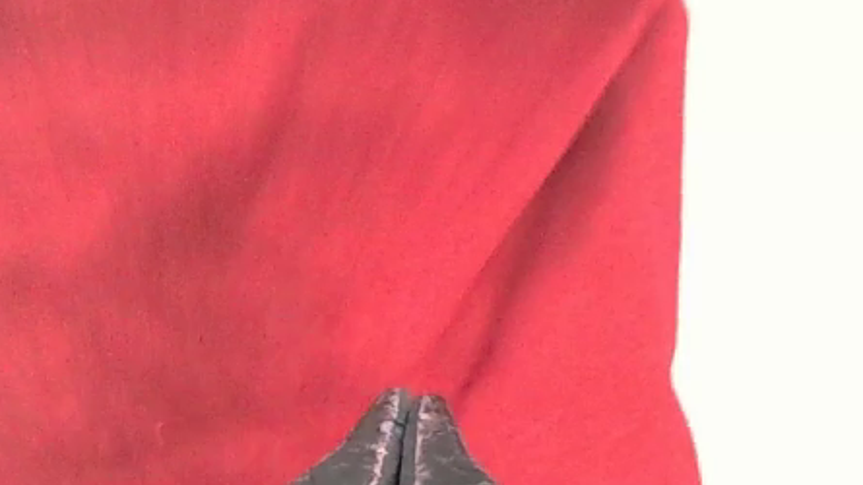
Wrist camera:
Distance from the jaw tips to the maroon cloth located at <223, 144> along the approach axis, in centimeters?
6.6
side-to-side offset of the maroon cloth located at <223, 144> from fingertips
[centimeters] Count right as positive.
-4.6
